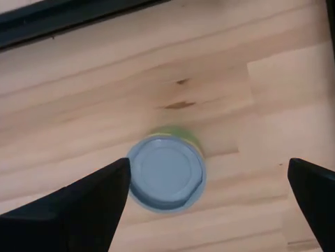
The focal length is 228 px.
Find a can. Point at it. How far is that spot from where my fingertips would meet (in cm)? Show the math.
Where the fingertips would meet: pixel (212, 166), depth ~ 10.9 cm
Can: pixel (166, 174), depth ~ 18.5 cm
Ahead = object depth - fingertip depth = 18.5 - 10.9 = 7.6 cm
Right of the fingertips ~ -3.0 cm
Down from the fingertips ~ 1.9 cm
Straight-line distance = sqrt(ahead**2 + right**2 + down**2) = sqrt(7.6**2 + (-3.0)**2 + 1.9**2) = 8.4 cm
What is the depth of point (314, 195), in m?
0.089
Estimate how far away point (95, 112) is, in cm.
21.1
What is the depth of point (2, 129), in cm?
21.9
